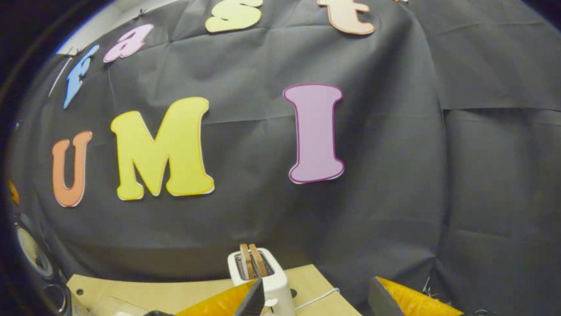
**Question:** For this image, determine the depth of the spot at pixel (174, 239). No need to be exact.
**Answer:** 22 in

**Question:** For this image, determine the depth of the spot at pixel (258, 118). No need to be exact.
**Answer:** 23 in

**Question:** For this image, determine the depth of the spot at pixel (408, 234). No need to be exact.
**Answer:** 22 in

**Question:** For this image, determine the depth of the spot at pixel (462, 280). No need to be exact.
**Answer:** 16 in

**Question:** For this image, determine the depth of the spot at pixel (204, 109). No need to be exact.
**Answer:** 23 in

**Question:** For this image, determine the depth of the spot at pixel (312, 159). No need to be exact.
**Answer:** 23 in

